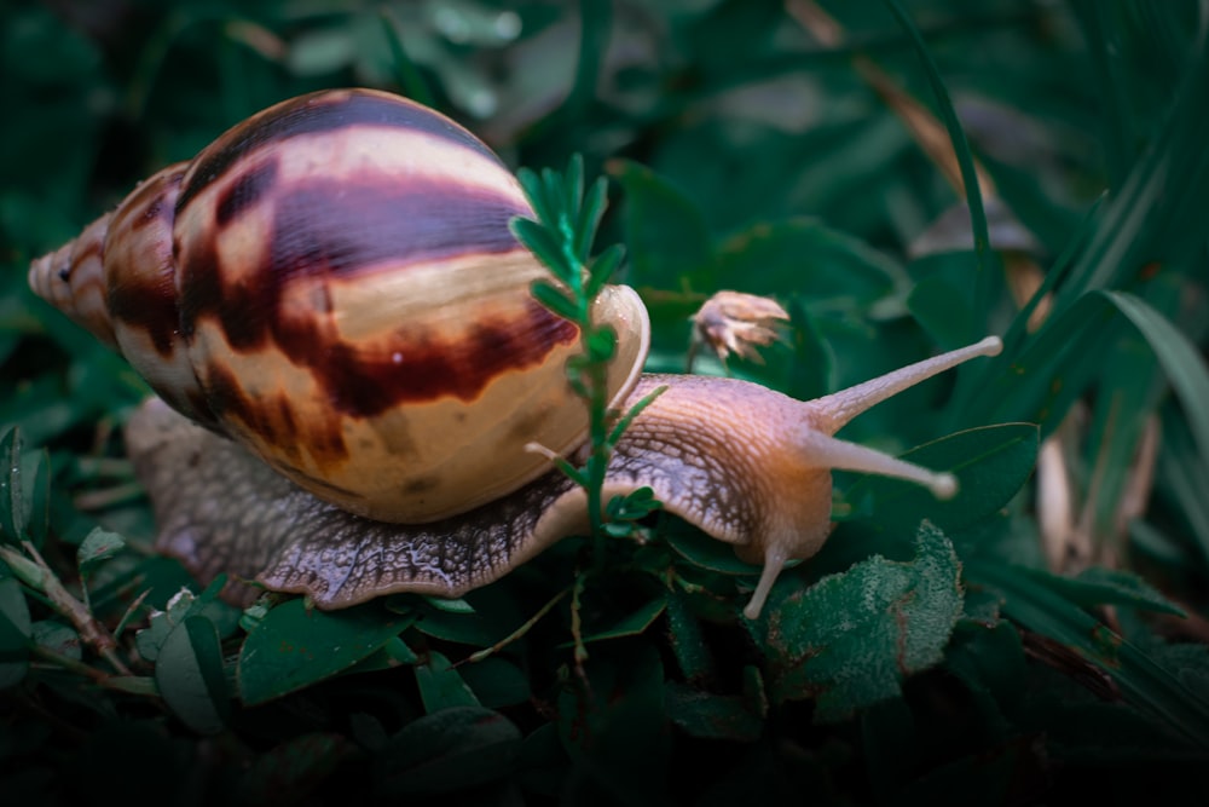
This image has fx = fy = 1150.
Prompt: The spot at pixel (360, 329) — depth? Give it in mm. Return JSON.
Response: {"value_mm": 118}

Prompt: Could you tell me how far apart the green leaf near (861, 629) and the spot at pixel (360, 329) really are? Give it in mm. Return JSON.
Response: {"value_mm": 59}

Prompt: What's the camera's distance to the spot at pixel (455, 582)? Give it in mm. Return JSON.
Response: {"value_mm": 124}

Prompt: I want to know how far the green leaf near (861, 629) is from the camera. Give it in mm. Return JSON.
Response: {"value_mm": 116}

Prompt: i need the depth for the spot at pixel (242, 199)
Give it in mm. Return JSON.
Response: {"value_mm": 122}

